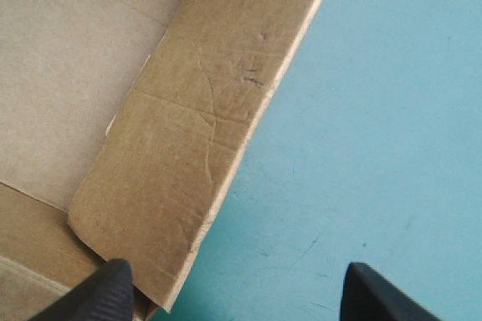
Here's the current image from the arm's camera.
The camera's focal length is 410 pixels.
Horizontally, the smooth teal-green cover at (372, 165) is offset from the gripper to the right.
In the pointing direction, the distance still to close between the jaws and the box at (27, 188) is 15.3 cm.
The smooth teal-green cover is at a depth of 30.8 cm.
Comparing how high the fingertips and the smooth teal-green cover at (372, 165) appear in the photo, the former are lower.
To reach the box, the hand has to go left.
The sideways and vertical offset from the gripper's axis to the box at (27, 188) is 13.8 cm left and 2.9 cm down.
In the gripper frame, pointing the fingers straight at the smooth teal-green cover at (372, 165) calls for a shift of 10.1 cm right and 2.4 cm down.
